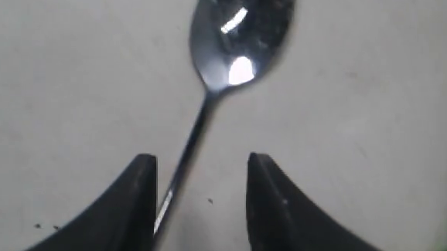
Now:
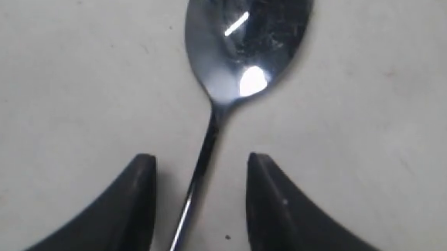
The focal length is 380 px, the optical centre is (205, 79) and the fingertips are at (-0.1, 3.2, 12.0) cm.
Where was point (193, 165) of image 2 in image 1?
[185, 140]
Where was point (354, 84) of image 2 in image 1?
[322, 80]
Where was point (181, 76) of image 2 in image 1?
[182, 65]
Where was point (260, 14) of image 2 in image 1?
[250, 20]
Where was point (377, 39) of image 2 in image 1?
[343, 45]
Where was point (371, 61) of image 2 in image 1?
[337, 63]
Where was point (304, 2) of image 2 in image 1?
[285, 13]
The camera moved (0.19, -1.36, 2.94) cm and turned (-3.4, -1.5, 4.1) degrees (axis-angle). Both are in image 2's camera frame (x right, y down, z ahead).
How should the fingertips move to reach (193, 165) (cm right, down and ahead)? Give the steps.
In image 1: (185, 140)
Lens distortion: small
With the camera's turn undone = (185, 140) rotated by (3.4, 1.5, -4.1) degrees = (199, 118)
Disparity in y = 118 - 165 = -47 px
Pixels from centre = 118 - 79 = 39 px
Depth = (focal length * move down - pixels from centre * move ahead) / disparity = (380 * (-1.36) - 39 * 2.94) / (-47) = (-516.8 - 114.66) / (-47) = -631.46 / (-47) = 13.4 cm
Right of the camera = (x - centre x) * depth / focal length = (193 - 205) * 13.4 / 380 = -0.4 cm
Down from the camera = (y - centre y) * depth / focal length = (165 - 79) * 13.4 / 380 = 3.0 cm
From the fingertips = (right, down, depth) - fingertips = (-0.4, 3.0, 13.4) - (-0.1, 3.2, 12.0) = (-0.3, -0.2, 1.4) cm
Between the fingers? maybe
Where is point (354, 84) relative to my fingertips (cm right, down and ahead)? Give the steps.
In image 1: (322, 80)
Lens distortion: small
With the camera's turn undone = (322, 80) rotated by (3.4, 1.5, -4.1) degrees = (332, 49)
Disparity in y = 49 - 84 = -35 px
Pixels from centre = 49 - 79 = -30 px
Depth = (focal length * move down - pixels from centre * move ahead) / disparity = (380 * (-1.36) - (-30) * 2.94) / (-35) = (-516.8 - (-88.2)) / (-35) = -428.6 / (-35) = 12.2 cm
Right of the camera = (x - centre x) * depth / focal length = (354 - 205) * 12.2 / 380 = 4.8 cm
Down from the camera = (y - centre y) * depth / focal length = (84 - 79) * 12.2 / 380 = 0.2 cm
From the fingertips = (right, down, depth) - fingertips = (4.8, 0.2, 12.2) - (-0.1, 3.2, 12.0) = (4.9, -3.0, 0.2) cm
Between the fingers? no
